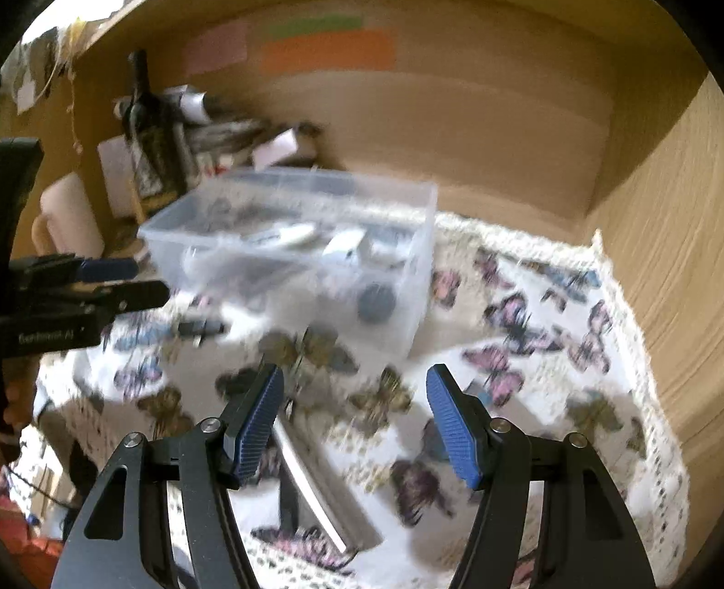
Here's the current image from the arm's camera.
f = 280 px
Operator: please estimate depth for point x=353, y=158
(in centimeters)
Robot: About 39.4 centimeters from the camera.
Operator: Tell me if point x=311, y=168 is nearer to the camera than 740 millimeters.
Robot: yep
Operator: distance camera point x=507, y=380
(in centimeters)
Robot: 18.9 centimeters or so.
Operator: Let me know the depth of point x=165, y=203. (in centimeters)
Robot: Maybe 30.9 centimeters.
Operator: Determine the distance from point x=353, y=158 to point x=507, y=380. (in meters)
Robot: roughly 0.361 meters
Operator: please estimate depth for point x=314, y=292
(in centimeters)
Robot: The camera is 18.9 centimeters from point x=314, y=292.
